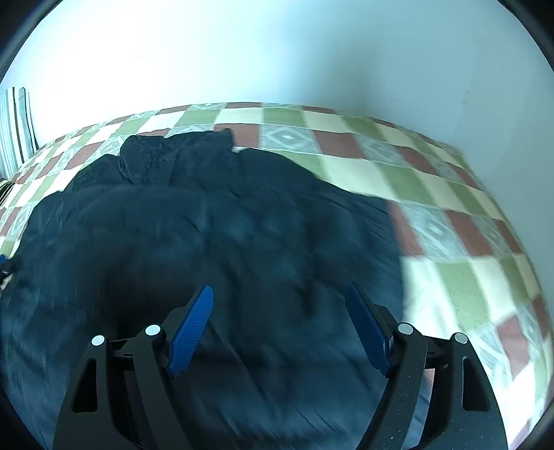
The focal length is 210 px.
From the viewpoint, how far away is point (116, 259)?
15.7 cm

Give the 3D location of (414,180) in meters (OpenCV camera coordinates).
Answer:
(0.239, -0.092, 0.319)

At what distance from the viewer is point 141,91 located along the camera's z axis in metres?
0.45

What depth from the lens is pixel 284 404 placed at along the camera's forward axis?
0.328 ft

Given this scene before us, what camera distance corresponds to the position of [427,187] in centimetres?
31.1

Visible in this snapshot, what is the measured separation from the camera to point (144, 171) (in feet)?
0.79

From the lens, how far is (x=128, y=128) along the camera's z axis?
1.284ft

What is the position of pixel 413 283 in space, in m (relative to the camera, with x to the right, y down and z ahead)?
(0.139, 0.054, 0.186)

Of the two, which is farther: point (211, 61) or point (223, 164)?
point (211, 61)

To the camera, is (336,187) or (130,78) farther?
(130,78)

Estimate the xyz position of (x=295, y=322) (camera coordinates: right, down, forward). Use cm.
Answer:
(1.0, 6.3, 13.8)

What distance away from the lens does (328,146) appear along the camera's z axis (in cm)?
35.6

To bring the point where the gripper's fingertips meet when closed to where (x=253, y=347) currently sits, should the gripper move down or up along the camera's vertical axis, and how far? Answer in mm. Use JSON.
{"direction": "down", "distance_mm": 39}

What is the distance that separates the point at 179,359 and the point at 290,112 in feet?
1.70

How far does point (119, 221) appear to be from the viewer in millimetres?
187

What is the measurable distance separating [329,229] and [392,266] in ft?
0.23

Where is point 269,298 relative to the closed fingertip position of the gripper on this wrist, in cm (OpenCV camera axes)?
(-0.8, 1.2, 2.1)

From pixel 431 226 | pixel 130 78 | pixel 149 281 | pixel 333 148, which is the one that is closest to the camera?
pixel 149 281

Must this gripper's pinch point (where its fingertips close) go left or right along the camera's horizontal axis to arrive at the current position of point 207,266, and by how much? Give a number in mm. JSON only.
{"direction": "left", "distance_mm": 60}

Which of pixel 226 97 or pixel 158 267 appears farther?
pixel 226 97

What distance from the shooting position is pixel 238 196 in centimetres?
22.1

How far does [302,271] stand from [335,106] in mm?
549

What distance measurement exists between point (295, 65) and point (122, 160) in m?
0.48

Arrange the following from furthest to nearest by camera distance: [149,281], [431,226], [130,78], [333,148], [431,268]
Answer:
[130,78] > [333,148] > [431,226] > [431,268] > [149,281]

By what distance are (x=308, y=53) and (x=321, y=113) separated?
18.6 centimetres

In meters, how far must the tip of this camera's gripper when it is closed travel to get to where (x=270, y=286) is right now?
0.03

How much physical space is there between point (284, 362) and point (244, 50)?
2.102ft
